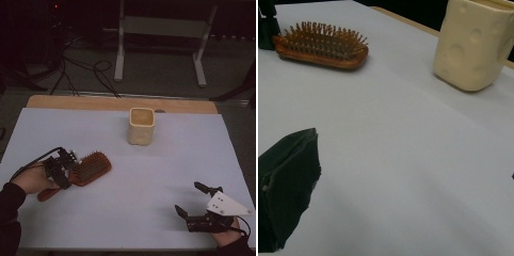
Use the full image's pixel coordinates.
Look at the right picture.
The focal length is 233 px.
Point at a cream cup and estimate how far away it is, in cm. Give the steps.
Pixel: (477, 43)
Edge pixels: (440, 33), (510, 52)
Span in pixels = sqrt((510 - 440)^2 + (52 - 33)^2) = 73 px
Physical span ≈ 9.6 cm
Depth = focal length * physical span / span in pixels = 233 * 9.6 / 73 = 30.6 cm
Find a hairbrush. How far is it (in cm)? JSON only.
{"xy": [319, 45], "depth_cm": 32.8}
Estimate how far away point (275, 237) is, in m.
0.064
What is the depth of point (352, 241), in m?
0.152
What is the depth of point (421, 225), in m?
0.166
